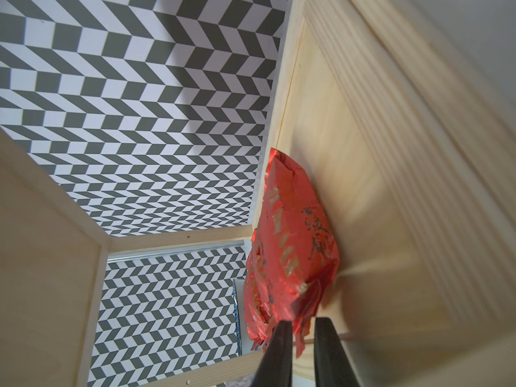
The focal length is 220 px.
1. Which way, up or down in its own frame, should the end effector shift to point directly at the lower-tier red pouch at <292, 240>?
up
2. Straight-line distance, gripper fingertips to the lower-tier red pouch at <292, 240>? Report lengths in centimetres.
3.4
